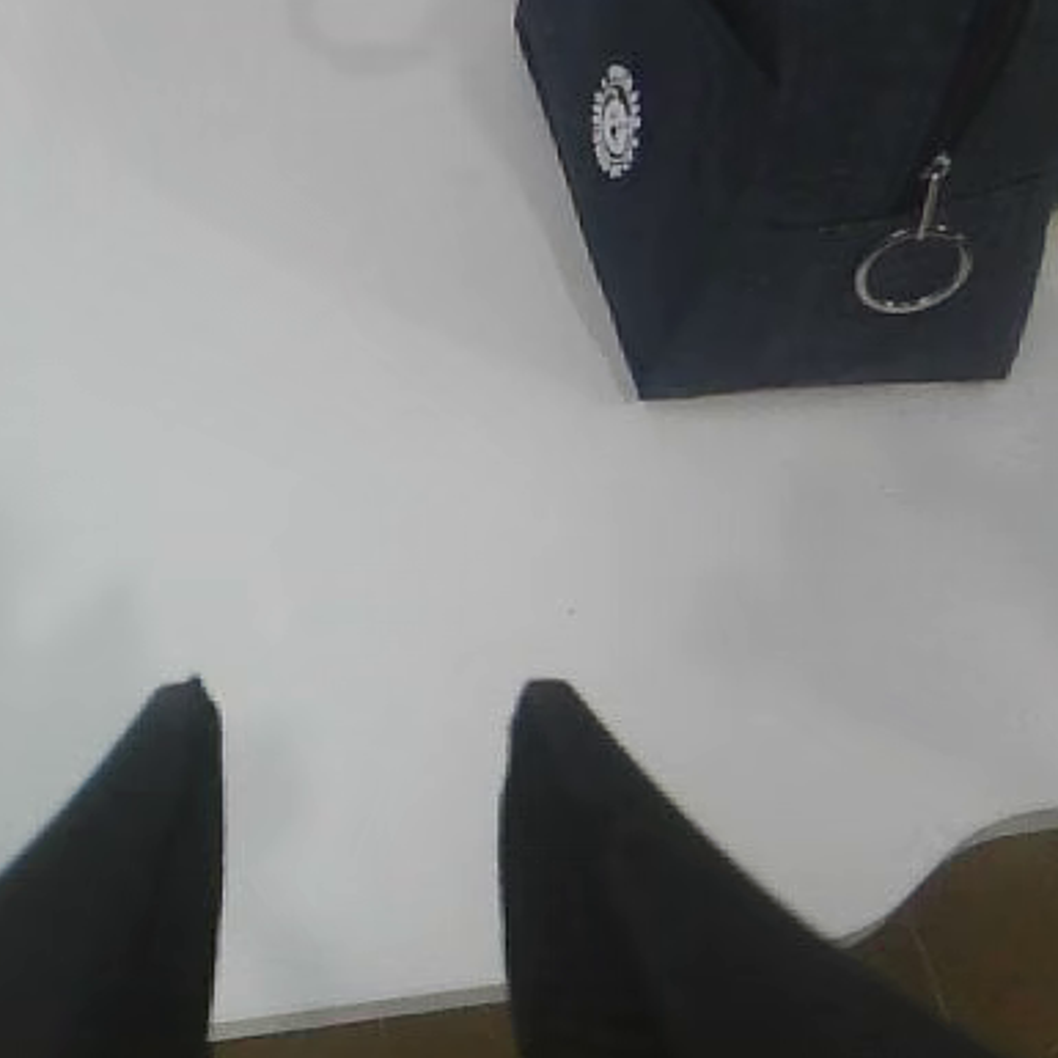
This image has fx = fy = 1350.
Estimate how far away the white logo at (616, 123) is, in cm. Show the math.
Real size ≈ 3.6 cm
Edges: (616, 64), (616, 177)
Size in pixels = 177 - 64 = 113 px
Depth = focal length · real size / size in pixels = 1350 · 3.6 / 113 = 43.0 cm
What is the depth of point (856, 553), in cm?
40.9
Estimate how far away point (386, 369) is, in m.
0.465
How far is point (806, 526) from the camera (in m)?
0.416
